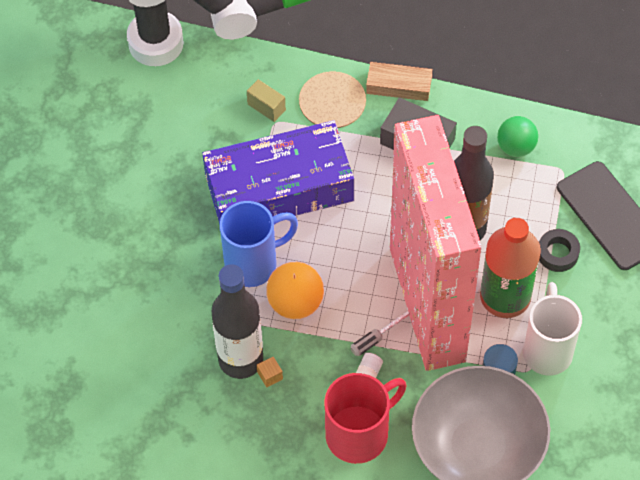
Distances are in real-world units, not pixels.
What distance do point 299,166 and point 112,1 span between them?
1.448m

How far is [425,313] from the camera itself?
2267 millimetres

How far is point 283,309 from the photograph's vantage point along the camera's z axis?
2.364 m

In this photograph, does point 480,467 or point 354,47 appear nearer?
point 480,467

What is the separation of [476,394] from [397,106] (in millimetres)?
436

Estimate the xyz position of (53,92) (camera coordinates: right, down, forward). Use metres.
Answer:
(-0.381, -0.211, 2.591)

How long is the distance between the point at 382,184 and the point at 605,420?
0.453 m

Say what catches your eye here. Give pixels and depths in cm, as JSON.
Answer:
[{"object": "ball", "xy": [517, 136], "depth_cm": 248.2}]

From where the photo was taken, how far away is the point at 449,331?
2.279m

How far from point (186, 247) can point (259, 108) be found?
0.779 ft

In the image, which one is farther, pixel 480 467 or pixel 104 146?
pixel 104 146

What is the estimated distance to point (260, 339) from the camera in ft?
7.598

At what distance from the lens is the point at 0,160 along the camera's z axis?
2537 millimetres

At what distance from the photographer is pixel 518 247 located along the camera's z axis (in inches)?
89.57

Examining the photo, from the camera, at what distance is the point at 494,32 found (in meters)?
3.733

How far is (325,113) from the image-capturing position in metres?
2.563

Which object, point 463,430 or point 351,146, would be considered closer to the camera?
point 463,430

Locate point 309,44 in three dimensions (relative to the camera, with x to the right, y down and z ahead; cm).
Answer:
(-2.2, -40.1, 372.5)
